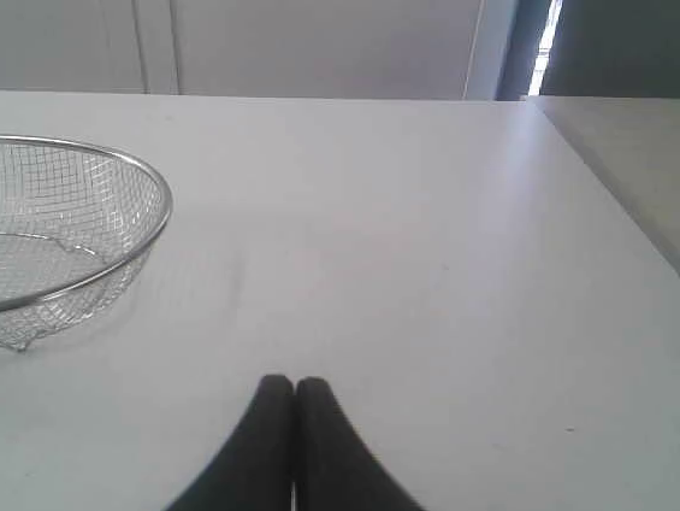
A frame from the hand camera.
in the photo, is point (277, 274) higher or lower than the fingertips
Higher.

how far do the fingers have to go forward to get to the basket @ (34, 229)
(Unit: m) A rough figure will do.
Roughly 0.34 m.

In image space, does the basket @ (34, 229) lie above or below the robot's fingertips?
Above.

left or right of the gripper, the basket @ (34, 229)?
Left.

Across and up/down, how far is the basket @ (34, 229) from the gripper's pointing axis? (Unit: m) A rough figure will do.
Left: 0.20 m and down: 0.06 m.

